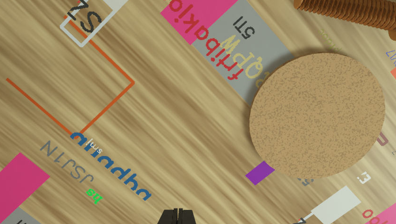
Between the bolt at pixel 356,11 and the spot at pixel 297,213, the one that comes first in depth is the bolt at pixel 356,11.
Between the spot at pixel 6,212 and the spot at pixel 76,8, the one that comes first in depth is the spot at pixel 76,8.
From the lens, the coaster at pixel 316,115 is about 9.4 inches away.
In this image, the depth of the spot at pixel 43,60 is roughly 8.9 inches.
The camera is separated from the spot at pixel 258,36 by 8.8 inches.
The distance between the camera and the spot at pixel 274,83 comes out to 9.0 inches.
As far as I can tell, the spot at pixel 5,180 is 10.1 inches from the camera.
